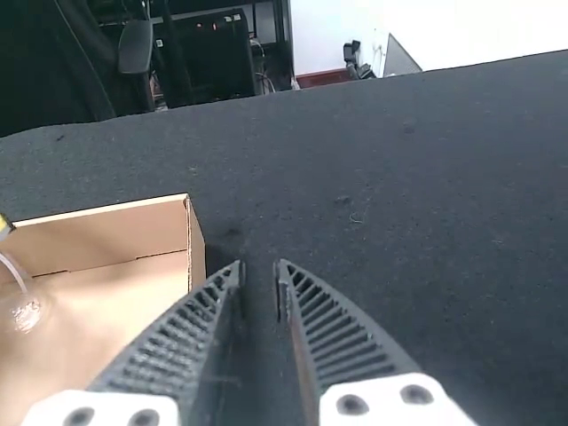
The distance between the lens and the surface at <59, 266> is 27.2 centimetres.
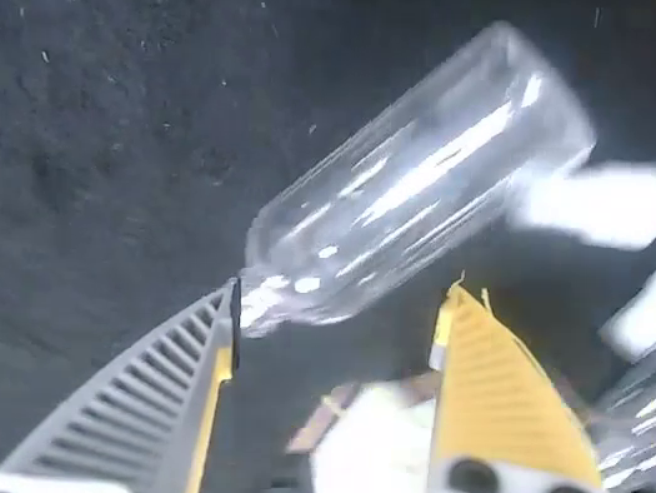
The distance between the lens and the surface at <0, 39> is 14.9 centimetres.
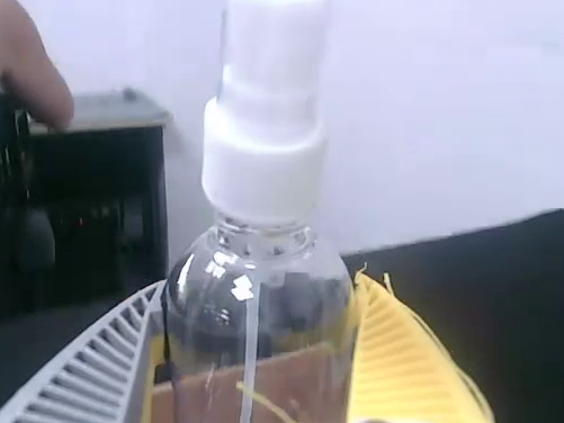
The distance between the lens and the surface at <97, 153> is 169.9 centimetres.
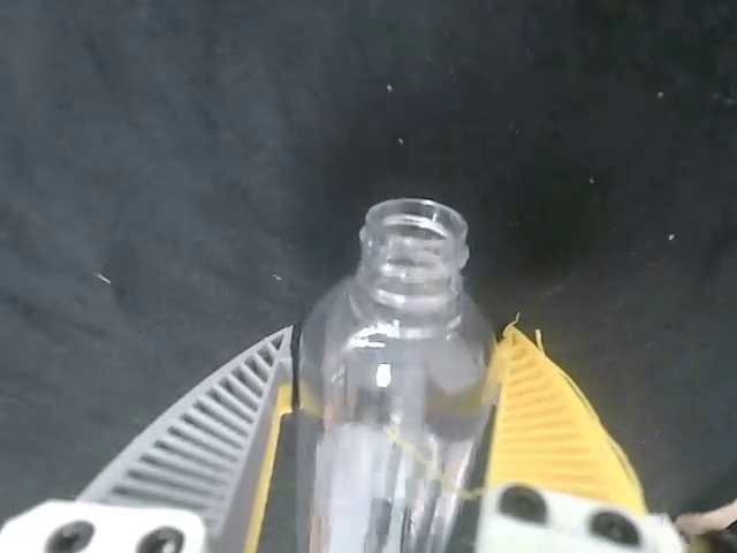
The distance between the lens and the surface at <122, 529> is 6.9 centimetres.
